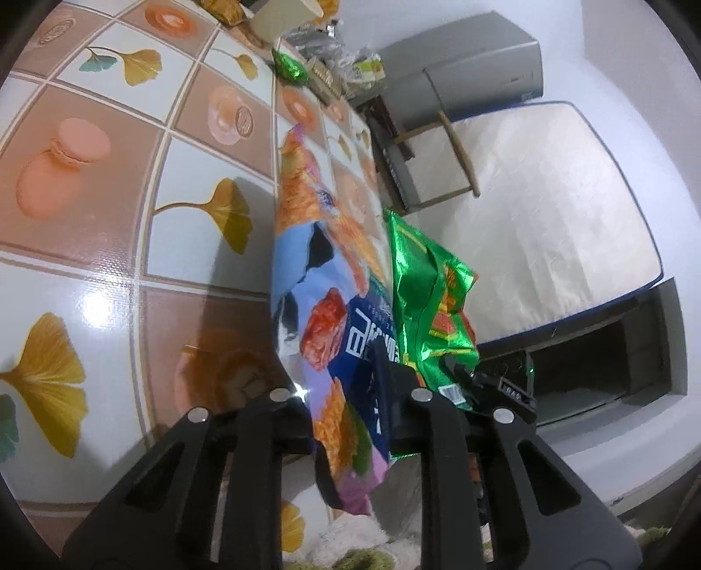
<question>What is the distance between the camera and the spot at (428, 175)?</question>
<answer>I'd say 1576 mm.</answer>
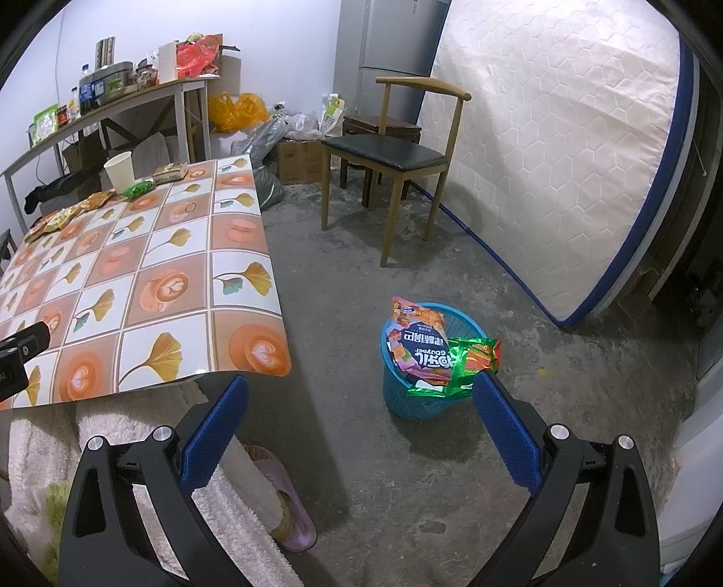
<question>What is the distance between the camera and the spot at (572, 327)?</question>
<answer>I'd say 940 mm.</answer>
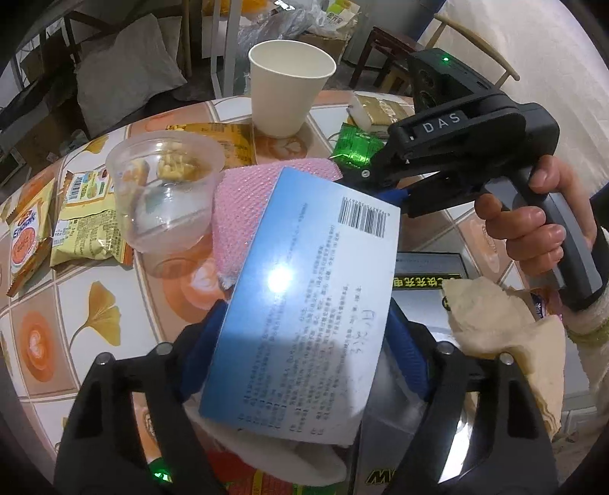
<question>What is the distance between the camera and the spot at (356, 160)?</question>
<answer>I'd say 200 mm.</answer>
